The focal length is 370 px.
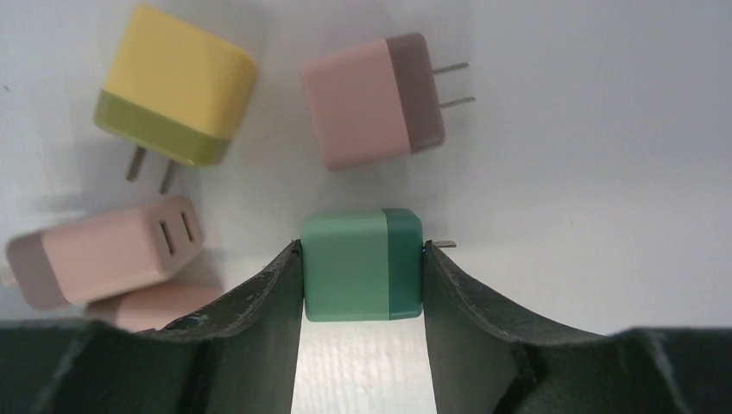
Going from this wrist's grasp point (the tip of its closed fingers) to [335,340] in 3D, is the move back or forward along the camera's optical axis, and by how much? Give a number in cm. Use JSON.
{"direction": "forward", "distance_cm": 2.3}

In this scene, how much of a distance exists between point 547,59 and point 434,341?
0.125 metres

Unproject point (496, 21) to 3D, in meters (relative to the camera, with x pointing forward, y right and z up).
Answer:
(0.153, 0.053, 0.077)

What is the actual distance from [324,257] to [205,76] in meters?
0.075

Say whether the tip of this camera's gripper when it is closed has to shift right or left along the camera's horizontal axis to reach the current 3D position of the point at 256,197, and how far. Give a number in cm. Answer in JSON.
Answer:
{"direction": "left", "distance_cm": 4.6}

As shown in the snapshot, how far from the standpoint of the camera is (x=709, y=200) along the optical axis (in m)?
0.171

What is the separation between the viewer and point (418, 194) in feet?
0.535

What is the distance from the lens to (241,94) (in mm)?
137

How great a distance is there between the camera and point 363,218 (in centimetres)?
14.0

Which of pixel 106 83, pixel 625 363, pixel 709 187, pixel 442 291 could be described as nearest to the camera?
pixel 625 363

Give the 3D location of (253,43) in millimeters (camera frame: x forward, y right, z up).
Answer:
(149, -47, 66)

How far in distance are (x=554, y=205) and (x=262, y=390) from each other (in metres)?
0.144

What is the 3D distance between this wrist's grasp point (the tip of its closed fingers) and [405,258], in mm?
18

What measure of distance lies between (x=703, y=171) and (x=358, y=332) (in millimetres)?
175

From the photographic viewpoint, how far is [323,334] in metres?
0.171

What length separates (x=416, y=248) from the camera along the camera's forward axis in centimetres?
13.9

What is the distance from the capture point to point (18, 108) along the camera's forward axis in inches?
5.80

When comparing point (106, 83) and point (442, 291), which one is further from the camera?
point (106, 83)

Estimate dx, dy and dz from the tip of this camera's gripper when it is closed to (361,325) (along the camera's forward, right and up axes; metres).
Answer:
(0.022, -0.002, -0.038)

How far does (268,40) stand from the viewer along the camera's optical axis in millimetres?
149

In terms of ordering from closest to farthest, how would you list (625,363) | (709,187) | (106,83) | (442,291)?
(625,363)
(442,291)
(106,83)
(709,187)

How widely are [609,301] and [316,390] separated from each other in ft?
0.482

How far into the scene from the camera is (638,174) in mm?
167

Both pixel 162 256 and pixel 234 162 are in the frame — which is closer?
pixel 162 256

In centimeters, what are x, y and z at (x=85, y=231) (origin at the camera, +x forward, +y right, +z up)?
(11.8, -9.1, -0.8)

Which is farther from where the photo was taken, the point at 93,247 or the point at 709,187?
the point at 709,187

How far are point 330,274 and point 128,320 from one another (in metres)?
0.077
